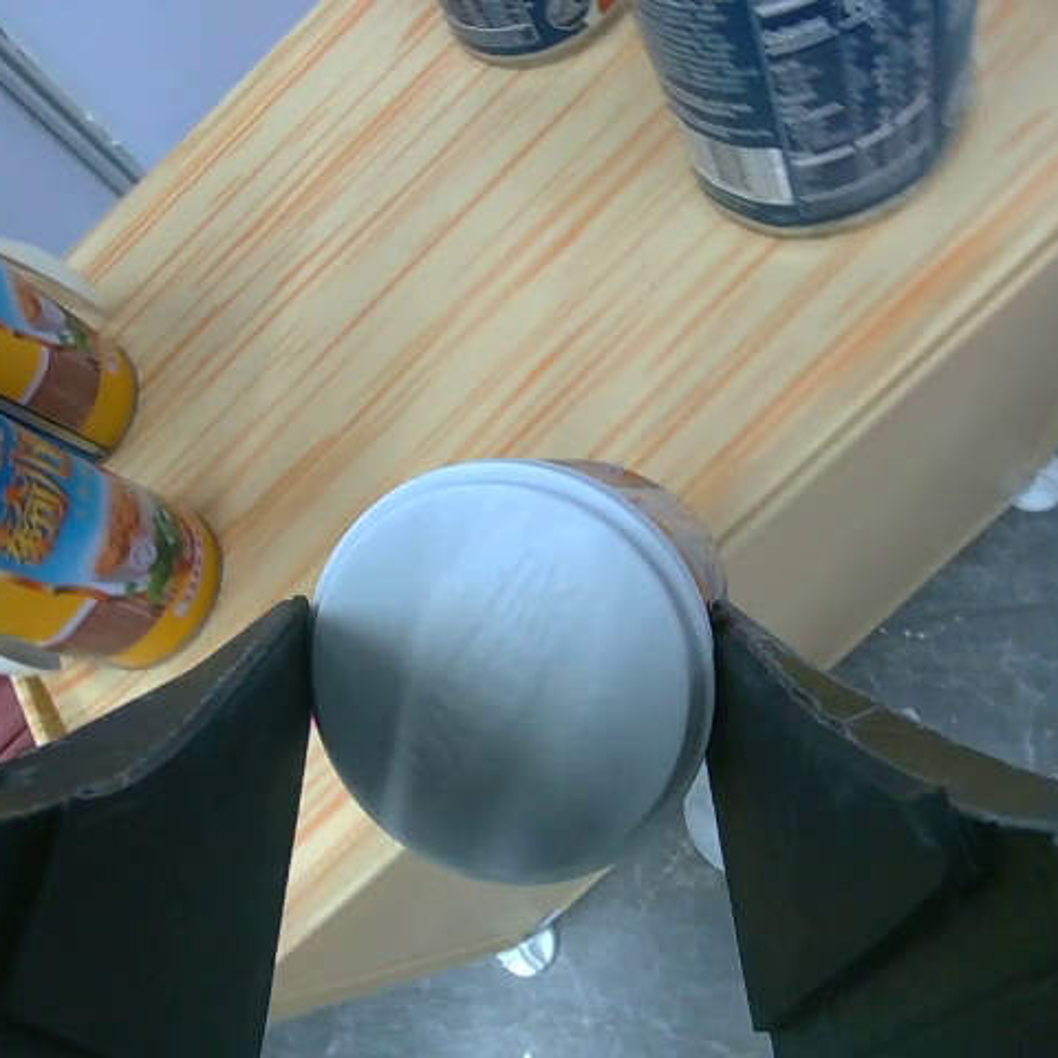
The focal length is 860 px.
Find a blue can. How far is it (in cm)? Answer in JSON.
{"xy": [818, 109], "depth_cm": 21.1}
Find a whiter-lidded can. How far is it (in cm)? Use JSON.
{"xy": [514, 638], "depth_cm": 12.8}
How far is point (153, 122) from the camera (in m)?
0.78
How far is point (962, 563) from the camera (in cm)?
50.0
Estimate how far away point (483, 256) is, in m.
0.31
